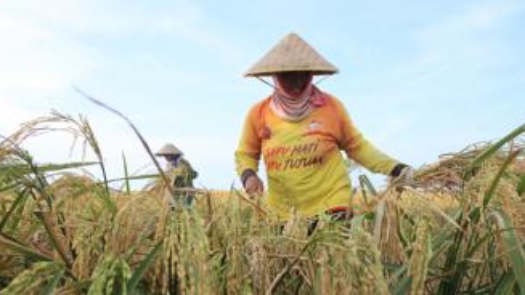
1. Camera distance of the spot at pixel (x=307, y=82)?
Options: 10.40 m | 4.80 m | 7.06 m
4.80 m
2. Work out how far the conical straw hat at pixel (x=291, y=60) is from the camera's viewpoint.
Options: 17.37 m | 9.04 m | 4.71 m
4.71 m
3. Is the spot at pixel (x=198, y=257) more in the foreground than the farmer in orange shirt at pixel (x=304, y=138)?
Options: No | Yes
Yes
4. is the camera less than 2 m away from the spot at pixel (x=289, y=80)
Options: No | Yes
No
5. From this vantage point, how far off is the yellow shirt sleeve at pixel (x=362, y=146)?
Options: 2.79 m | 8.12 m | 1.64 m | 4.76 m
4.76 m
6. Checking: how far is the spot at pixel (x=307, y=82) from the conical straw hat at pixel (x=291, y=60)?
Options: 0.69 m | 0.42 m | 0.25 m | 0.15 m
0.15 m
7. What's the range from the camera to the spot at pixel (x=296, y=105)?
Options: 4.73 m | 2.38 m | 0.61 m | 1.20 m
4.73 m
